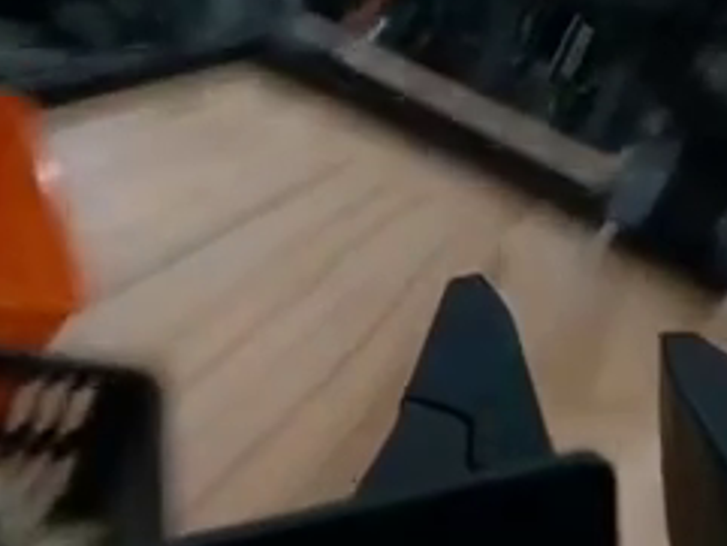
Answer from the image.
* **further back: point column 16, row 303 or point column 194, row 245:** Point column 194, row 245
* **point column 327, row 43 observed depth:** 867 mm
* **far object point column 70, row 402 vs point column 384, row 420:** Point column 384, row 420
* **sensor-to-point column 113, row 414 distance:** 323 mm
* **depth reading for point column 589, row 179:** 781 mm
